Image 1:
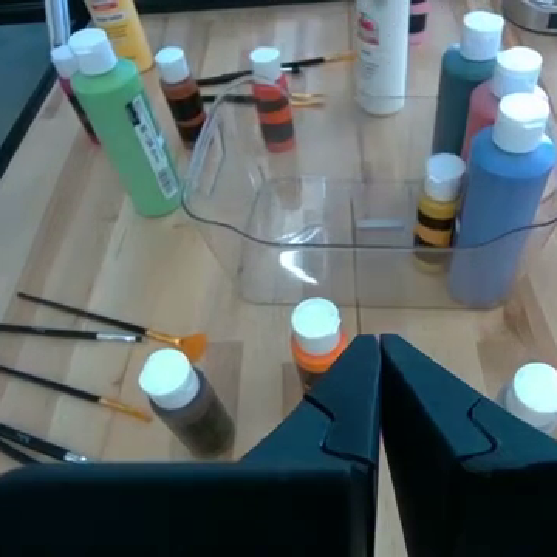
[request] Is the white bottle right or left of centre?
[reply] Right.
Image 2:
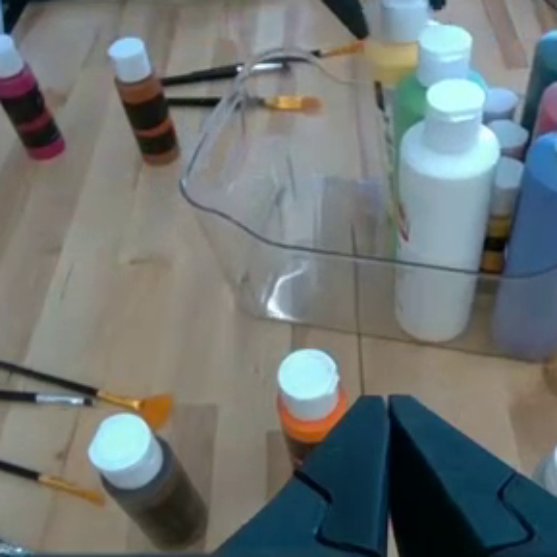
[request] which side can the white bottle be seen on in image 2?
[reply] Right.
